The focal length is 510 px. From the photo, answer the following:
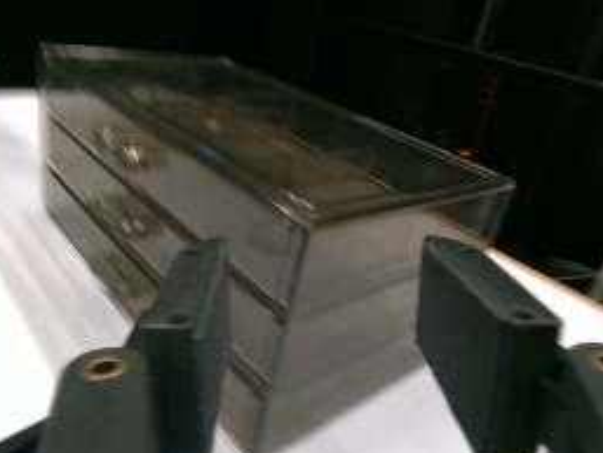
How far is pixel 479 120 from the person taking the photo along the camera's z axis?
204.7 cm

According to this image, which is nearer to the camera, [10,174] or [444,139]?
[10,174]

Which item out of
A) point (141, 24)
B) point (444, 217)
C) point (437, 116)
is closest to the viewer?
point (444, 217)

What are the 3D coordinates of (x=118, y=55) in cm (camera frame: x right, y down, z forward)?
(-11.6, -10.8, 32.0)

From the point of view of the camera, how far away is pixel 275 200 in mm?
162

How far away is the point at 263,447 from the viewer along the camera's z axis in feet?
0.620

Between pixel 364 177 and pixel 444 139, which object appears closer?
pixel 364 177

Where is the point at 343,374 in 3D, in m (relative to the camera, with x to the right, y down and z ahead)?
(0.017, 0.060, 0.207)

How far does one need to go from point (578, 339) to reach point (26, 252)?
1.100 feet

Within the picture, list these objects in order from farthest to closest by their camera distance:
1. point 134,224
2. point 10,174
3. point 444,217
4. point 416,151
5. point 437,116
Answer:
point 437,116 > point 10,174 > point 416,151 > point 134,224 > point 444,217

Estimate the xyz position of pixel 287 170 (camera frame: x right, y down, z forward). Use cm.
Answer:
(-0.9, -3.6, 32.7)

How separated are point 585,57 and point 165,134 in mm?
1448

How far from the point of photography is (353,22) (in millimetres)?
1306

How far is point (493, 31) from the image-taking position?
177.7 centimetres

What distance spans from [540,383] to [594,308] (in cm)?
33.6

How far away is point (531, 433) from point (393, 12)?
161.0cm

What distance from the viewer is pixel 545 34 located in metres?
1.588

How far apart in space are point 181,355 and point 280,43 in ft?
4.705

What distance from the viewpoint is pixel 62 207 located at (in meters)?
0.306

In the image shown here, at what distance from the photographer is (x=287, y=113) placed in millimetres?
324

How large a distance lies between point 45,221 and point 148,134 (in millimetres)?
151

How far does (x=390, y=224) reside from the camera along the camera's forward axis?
18.0cm

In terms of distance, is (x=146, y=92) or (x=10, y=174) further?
(x=10, y=174)
